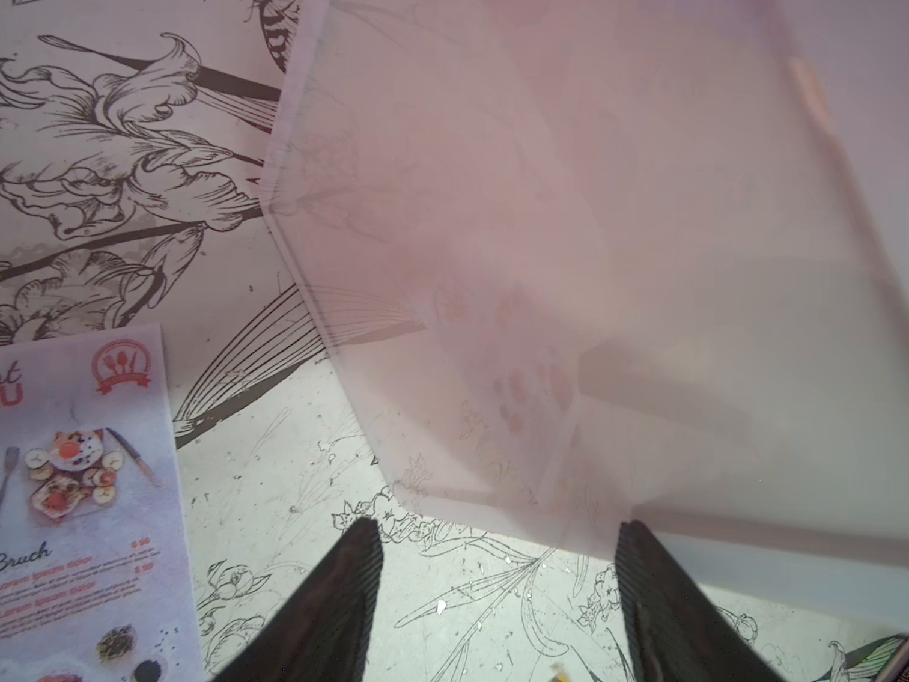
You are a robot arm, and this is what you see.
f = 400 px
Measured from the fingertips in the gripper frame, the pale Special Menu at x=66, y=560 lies 17.7cm to the left, 7.1cm down and 4.2cm forward.
